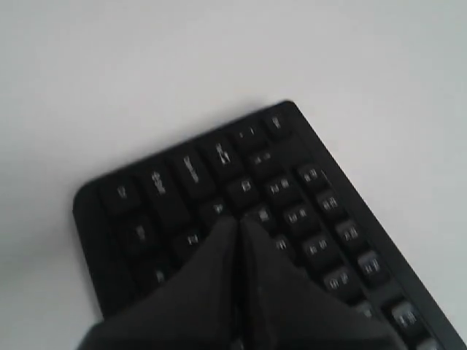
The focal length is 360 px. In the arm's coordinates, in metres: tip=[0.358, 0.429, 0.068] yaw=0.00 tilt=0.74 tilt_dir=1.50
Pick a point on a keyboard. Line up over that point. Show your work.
Keyboard: at (313, 211)
Spot straight below the gripper: (221, 278)
Error right in the picture ≈ 0.046 m
Error up in the picture ≈ 0.034 m
Picture right, in the arm's axes = (cos(yaw), sin(yaw)) = (cos(0.00), sin(0.00)) = (1.000, 0.000)
Picture up, in the arm's axes = (-sin(yaw), cos(yaw)) = (0.000, 1.000)
Move = error right × picture right + error up × picture up = 0.046 × (1.000, 0.000) + 0.034 × (0.000, 1.000) = (0.046, 0.034) m
Goal = tip + move = (0.358, 0.429) + (0.046, 0.034) = (0.404, 0.463) m
Distance to move = √(0.046² + 0.034²) = 0.057 m
Lined up before the move (within 0.02 m)? 0.057 ≥ 0.02, so no
